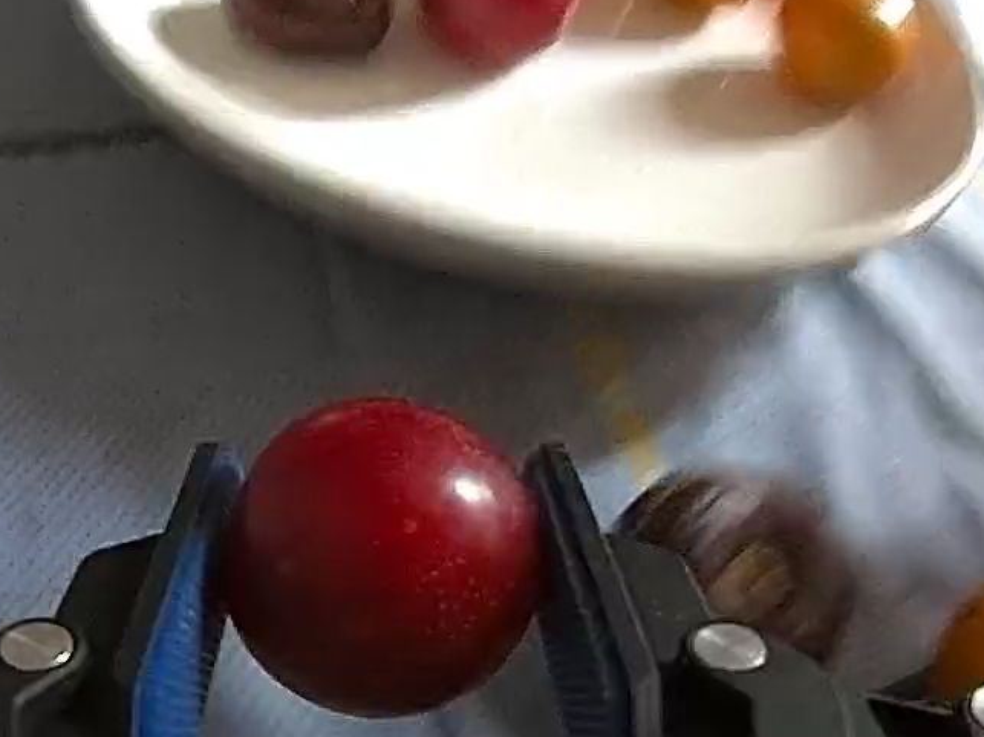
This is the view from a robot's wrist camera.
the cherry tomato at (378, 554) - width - 0.035 m
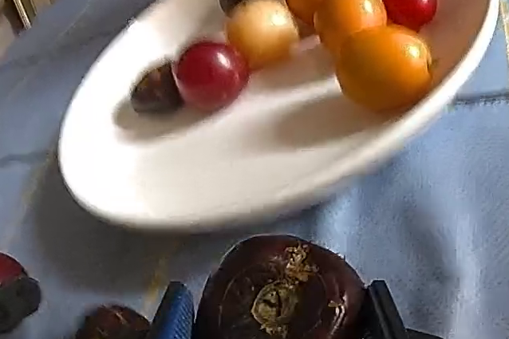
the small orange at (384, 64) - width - 0.040 m
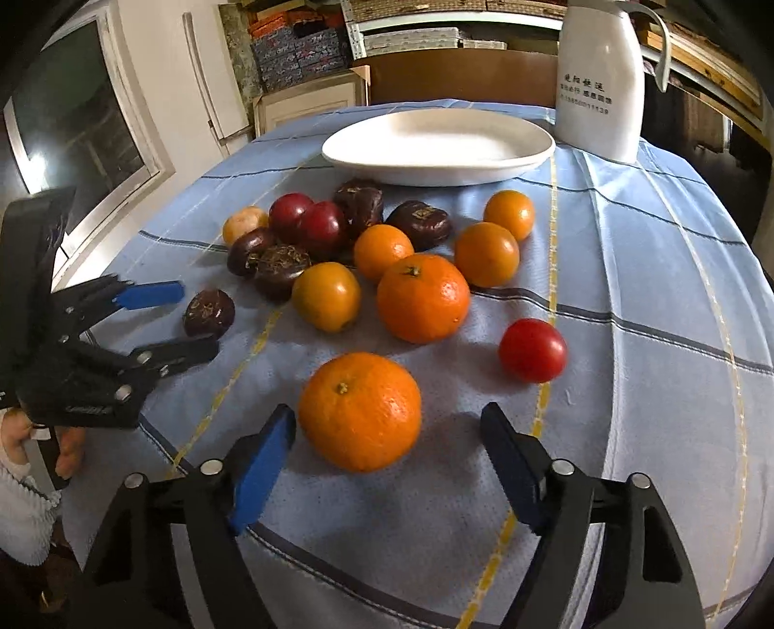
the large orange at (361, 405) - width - 0.045 m
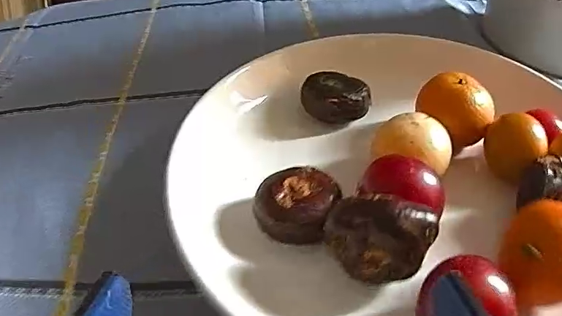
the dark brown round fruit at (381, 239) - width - 0.042 m
